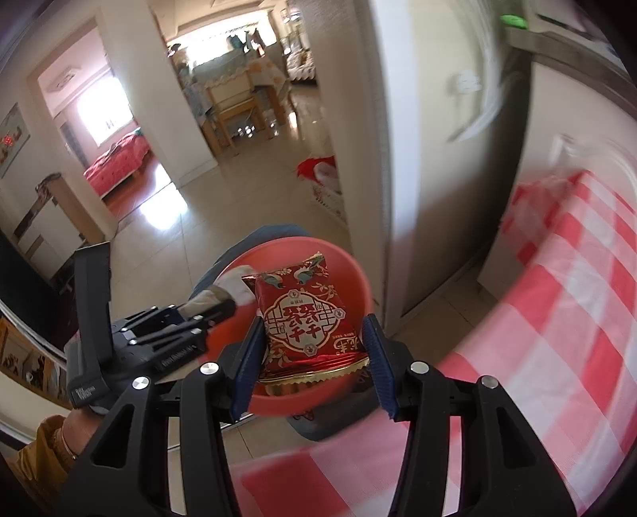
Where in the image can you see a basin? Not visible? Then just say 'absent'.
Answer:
358,271
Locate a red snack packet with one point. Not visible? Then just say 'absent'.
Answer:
307,318
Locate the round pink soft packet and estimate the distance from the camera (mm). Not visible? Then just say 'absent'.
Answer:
absent
